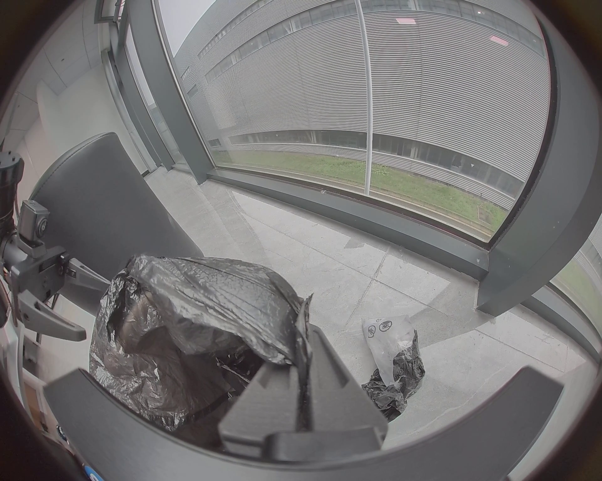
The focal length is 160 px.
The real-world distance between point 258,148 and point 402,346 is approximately 29.1 inches.
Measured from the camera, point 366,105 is 10.7 inches away.
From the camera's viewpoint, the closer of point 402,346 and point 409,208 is point 402,346.
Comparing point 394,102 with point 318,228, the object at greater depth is point 318,228.
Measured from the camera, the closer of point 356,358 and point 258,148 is point 356,358.
